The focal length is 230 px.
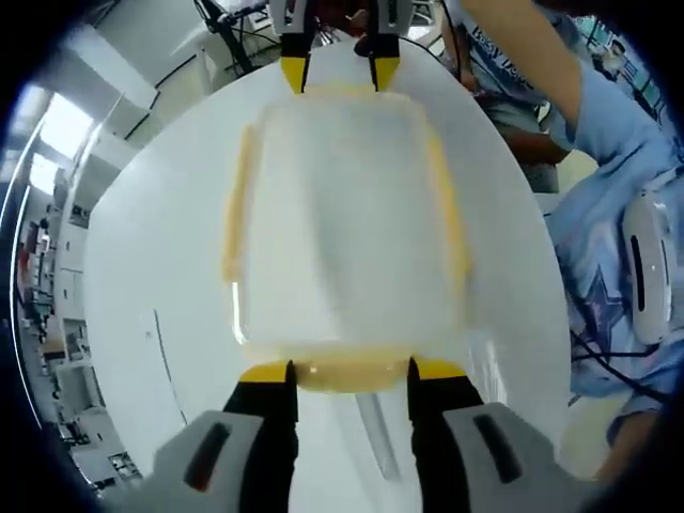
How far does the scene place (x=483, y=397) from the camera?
171 millimetres

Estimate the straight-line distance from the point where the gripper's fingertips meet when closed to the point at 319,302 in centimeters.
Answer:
9.6

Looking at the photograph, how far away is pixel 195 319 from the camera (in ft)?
0.786

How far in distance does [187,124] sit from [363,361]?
1.756ft

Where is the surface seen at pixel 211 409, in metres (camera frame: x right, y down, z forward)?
(-0.189, 0.212, 0.213)

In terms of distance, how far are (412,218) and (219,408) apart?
13.26 inches

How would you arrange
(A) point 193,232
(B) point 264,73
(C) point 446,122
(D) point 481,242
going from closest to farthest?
(D) point 481,242, (C) point 446,122, (A) point 193,232, (B) point 264,73

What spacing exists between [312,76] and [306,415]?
0.480 meters

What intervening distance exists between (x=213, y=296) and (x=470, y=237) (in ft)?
0.984

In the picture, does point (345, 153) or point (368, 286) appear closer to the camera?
point (368, 286)

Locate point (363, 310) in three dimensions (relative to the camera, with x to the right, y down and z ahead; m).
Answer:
(0.015, 0.051, 0.208)

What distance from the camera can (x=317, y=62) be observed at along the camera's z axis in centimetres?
29.4

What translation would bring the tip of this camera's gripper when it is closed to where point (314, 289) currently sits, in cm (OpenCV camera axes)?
(-3.0, -1.8, 9.6)

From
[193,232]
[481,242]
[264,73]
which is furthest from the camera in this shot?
[264,73]

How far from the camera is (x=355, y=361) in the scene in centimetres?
11.1

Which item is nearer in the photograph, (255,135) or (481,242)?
(481,242)

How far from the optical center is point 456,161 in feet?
0.721

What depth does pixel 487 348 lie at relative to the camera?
0.594ft

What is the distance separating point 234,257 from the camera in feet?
0.797

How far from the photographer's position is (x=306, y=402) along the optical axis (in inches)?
7.89

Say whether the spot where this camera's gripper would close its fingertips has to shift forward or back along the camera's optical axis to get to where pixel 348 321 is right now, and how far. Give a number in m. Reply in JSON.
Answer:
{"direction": "forward", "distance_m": 0.085}

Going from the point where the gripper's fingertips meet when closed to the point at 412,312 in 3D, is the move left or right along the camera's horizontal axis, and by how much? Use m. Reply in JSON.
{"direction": "right", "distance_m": 0.062}

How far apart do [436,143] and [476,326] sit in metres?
0.206

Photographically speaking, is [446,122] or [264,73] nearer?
[446,122]

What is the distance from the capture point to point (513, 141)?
16.62 inches

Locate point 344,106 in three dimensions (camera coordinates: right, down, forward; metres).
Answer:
(-0.005, -0.203, 0.258)

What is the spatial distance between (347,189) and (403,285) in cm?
11.4
